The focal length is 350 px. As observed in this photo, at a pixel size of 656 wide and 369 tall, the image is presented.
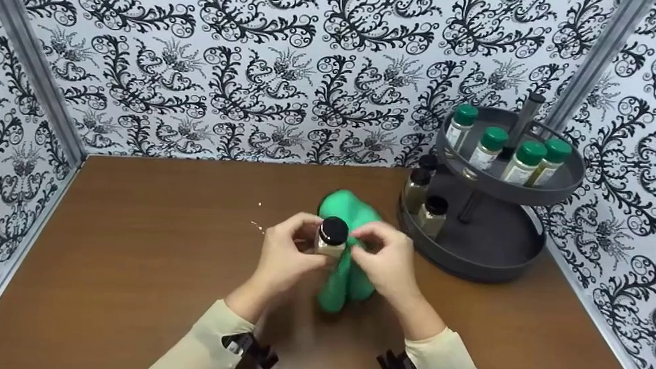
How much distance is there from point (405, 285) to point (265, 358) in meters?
0.223

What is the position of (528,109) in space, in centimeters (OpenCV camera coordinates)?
(34.9, -13.2, 64.4)

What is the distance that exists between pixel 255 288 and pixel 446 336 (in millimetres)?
266

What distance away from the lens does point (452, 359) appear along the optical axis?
486 mm

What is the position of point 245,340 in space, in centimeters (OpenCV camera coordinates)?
(-11.4, 21.4, 48.2)

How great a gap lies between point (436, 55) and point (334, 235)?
0.464 meters

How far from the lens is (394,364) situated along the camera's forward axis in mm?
535

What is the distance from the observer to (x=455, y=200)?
842 millimetres

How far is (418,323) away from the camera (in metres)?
0.511

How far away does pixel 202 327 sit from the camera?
0.475 m

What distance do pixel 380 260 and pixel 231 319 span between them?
22.5cm

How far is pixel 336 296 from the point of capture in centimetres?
59.9

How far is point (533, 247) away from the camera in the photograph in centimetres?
78.0

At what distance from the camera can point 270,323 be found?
622 millimetres

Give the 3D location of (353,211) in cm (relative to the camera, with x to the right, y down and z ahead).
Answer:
(4.2, 4.5, 59.9)

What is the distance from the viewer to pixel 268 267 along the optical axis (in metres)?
0.507
